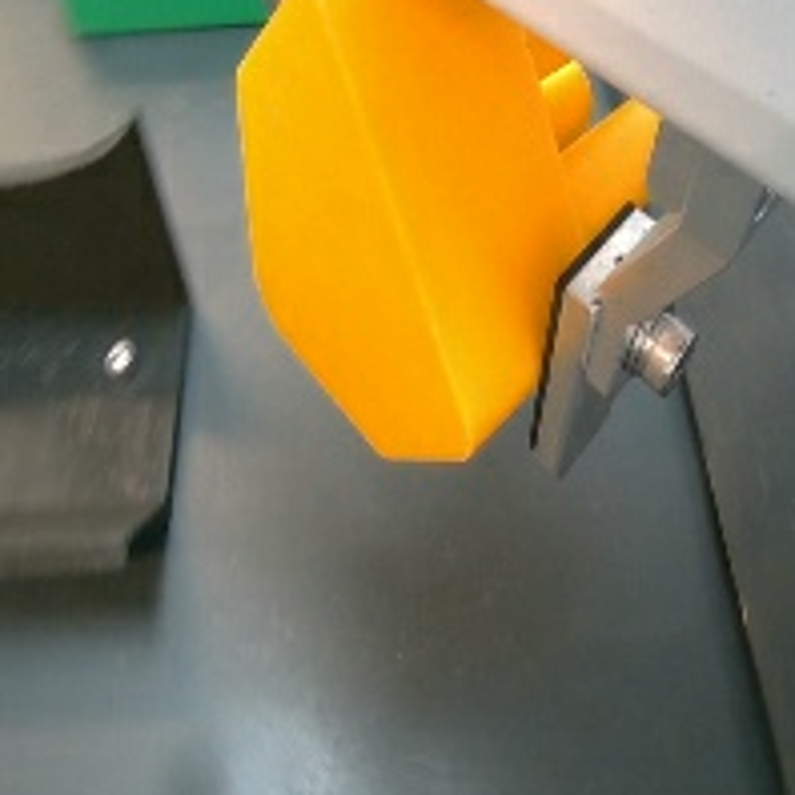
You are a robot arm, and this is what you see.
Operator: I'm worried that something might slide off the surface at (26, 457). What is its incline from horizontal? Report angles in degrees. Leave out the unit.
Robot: 0
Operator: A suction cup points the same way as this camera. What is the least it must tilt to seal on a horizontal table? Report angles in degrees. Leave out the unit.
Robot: 34
